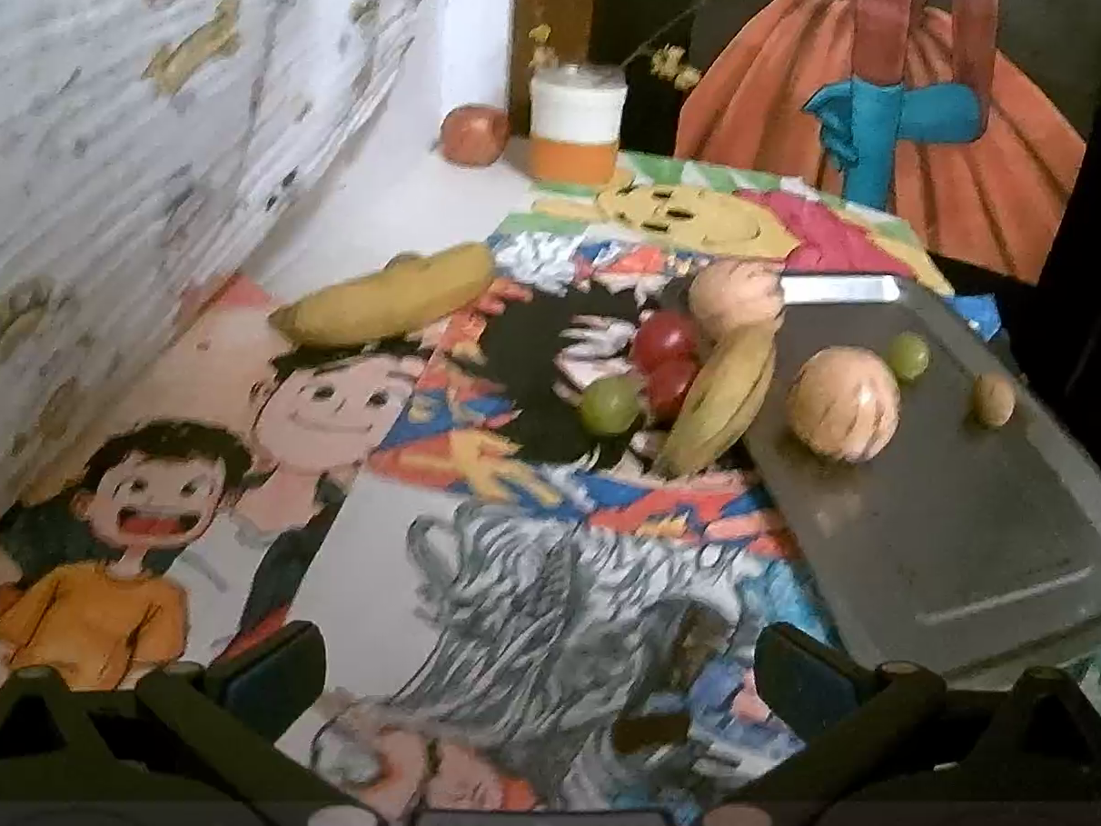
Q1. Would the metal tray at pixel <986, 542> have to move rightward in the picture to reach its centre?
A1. No

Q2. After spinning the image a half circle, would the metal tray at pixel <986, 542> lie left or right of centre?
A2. Left

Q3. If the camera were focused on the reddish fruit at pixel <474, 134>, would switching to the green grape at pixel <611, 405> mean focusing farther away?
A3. No

